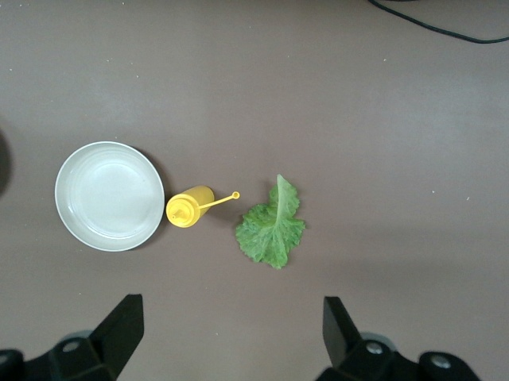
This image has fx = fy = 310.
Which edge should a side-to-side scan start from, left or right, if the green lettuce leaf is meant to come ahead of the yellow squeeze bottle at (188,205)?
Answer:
right
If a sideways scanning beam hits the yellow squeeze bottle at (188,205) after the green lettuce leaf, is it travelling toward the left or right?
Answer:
left
